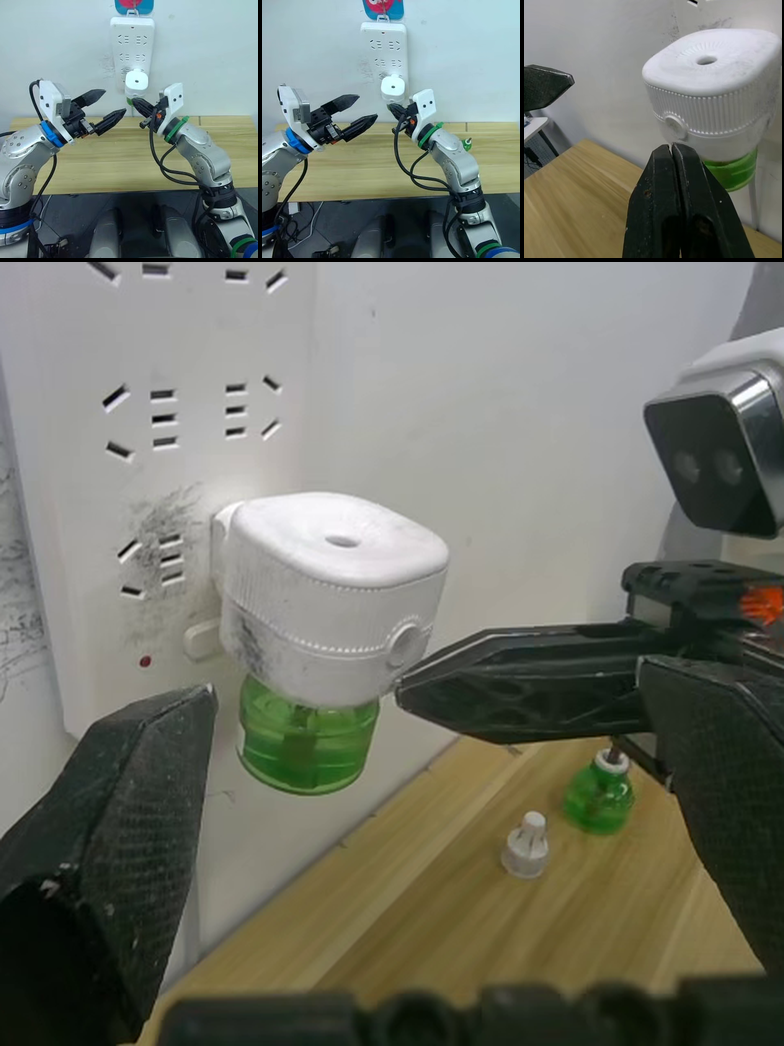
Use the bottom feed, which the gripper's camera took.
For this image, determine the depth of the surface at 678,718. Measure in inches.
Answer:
3.8 inches.
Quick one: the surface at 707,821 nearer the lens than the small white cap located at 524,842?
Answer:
Yes.
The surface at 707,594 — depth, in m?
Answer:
0.168 metres.
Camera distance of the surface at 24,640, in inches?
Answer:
7.3 inches.
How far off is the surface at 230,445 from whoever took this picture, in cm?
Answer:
18.2 centimetres.
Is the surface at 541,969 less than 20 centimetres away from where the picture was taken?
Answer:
No.
